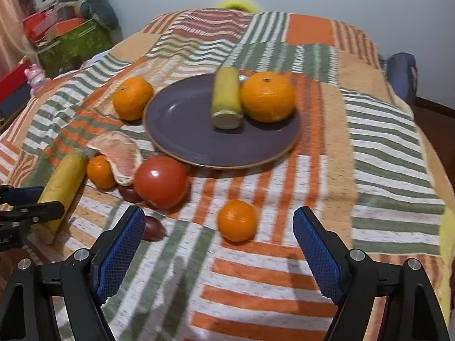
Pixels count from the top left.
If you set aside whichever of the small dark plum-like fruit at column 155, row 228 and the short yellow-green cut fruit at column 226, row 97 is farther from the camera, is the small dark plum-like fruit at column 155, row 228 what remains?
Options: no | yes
yes
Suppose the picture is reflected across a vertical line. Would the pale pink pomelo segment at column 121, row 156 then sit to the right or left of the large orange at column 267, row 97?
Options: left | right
right
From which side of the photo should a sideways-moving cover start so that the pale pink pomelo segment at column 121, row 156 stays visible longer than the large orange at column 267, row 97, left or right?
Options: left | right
right
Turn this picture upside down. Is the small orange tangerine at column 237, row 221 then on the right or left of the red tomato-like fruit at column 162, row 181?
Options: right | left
left
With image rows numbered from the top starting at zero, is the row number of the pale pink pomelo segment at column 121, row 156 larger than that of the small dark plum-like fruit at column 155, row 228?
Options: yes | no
no
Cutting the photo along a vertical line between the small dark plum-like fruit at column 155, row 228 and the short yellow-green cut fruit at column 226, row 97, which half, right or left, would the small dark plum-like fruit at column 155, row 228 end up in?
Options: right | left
left
